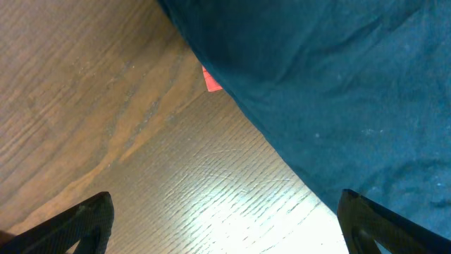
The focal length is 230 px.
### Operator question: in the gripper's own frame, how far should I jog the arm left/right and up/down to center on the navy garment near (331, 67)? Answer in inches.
Right: 3.7 in, then up: 1.4 in

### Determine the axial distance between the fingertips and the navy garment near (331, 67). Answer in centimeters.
Approx. 13.4 cm

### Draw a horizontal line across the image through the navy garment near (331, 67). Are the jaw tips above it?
No

